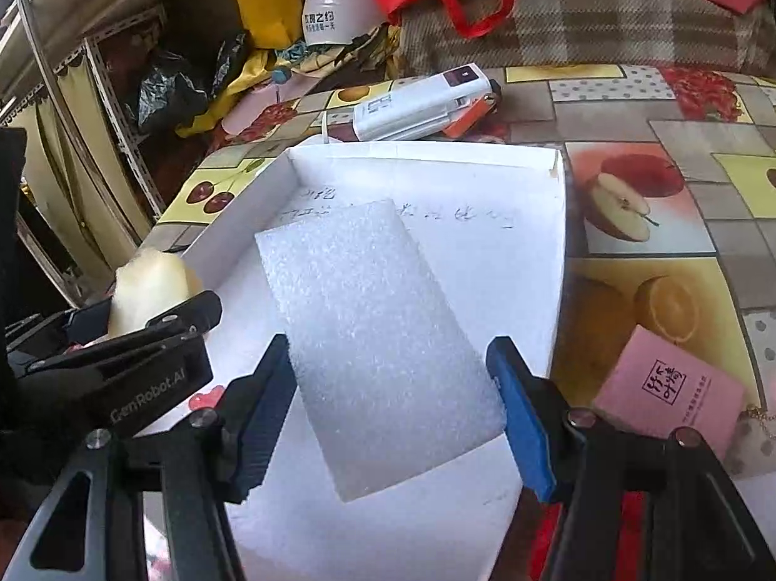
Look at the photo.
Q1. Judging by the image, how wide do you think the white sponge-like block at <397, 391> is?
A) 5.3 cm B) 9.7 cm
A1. A) 5.3 cm

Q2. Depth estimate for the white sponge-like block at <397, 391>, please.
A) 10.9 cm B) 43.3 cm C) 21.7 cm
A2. A) 10.9 cm

